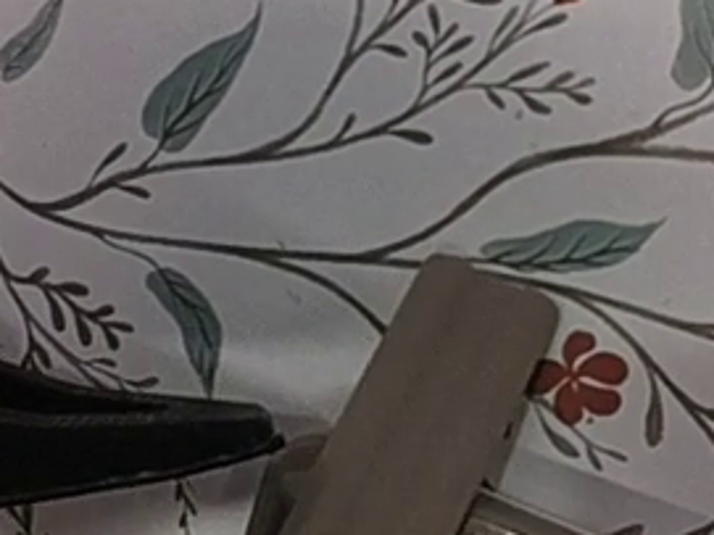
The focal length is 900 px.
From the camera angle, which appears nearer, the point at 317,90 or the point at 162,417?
the point at 162,417

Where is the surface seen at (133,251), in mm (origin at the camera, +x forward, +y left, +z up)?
(172, 44, 3)

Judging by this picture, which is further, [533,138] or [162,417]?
[533,138]

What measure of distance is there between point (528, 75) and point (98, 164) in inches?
3.39

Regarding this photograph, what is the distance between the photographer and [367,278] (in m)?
0.155

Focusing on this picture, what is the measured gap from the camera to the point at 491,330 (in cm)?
14.1

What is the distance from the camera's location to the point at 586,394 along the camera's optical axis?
141 mm

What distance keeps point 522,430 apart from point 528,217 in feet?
0.116

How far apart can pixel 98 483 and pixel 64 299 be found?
74mm

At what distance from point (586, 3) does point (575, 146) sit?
0.97 inches

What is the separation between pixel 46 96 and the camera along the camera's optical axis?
0.181m

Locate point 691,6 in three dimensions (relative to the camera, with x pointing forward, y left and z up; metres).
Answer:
(0.137, -0.054, 0.044)

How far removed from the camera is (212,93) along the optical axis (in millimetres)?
167

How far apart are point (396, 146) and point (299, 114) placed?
0.020 meters

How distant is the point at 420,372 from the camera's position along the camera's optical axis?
0.457 feet

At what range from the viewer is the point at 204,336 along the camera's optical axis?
0.166 metres

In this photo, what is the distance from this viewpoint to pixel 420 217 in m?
0.152

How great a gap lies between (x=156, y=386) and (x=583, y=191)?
0.087 m

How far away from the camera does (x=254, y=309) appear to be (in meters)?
0.162

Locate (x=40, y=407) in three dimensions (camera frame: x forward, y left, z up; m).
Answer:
(0.134, 0.050, -0.021)
